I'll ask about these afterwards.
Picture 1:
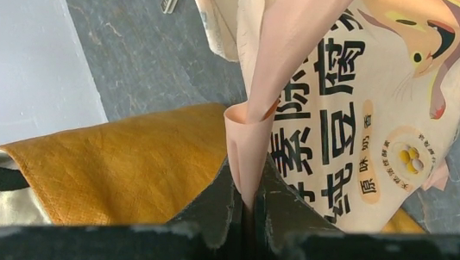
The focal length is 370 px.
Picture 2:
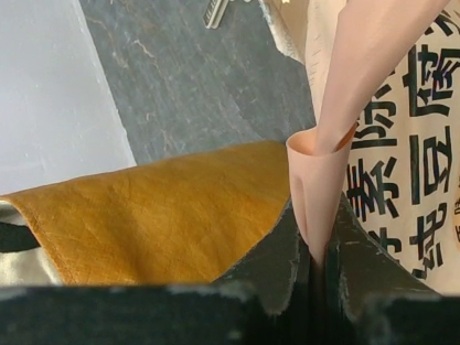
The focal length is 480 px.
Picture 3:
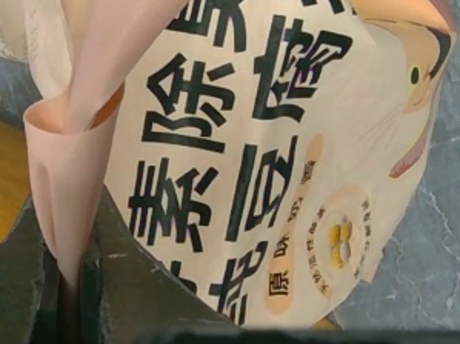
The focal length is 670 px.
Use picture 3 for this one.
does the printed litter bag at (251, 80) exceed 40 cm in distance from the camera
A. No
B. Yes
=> A. No
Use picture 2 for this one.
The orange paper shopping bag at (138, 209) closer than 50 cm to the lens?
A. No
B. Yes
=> B. Yes
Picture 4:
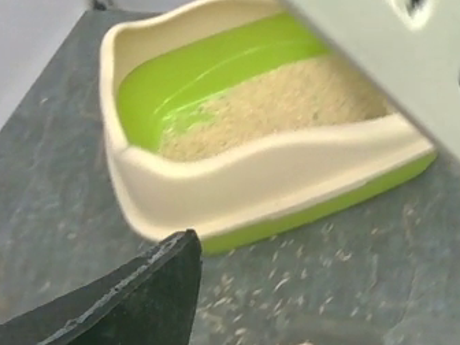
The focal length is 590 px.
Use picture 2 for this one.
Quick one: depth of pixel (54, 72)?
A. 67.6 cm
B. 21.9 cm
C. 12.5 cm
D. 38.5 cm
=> A. 67.6 cm
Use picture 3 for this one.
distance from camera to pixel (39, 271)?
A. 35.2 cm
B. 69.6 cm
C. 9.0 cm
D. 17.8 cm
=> C. 9.0 cm
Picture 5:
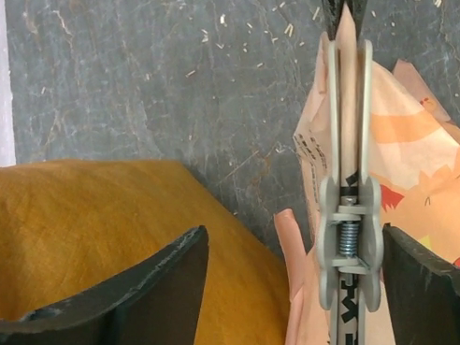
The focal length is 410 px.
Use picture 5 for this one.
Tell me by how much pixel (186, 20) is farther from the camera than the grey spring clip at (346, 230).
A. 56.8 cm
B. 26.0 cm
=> B. 26.0 cm
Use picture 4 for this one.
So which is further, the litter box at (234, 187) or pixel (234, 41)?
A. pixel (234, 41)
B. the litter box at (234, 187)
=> A. pixel (234, 41)
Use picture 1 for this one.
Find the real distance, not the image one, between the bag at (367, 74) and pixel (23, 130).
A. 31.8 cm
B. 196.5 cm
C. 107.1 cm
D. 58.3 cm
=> D. 58.3 cm
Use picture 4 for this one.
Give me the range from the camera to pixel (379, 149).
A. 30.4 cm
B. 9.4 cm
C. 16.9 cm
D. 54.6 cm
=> D. 54.6 cm
